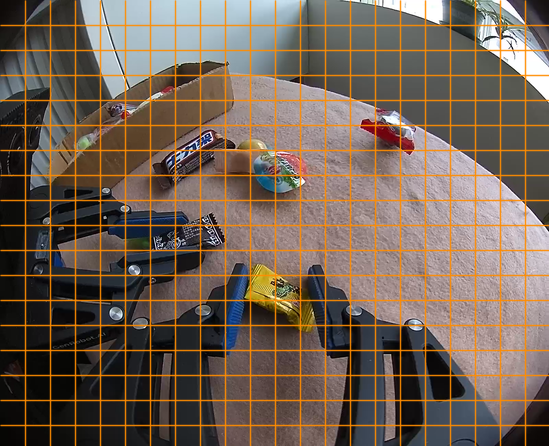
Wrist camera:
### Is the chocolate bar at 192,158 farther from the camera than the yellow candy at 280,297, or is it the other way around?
the chocolate bar

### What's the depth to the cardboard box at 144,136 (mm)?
181 mm

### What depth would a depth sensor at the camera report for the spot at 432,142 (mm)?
193 mm

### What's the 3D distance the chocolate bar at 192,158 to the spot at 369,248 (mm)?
160 mm

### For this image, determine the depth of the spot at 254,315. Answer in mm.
111 mm

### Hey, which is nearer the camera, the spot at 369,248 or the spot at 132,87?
the spot at 369,248

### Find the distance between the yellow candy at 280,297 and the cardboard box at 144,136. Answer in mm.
205 mm

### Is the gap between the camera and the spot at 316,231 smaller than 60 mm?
nope

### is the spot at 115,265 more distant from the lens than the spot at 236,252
nope

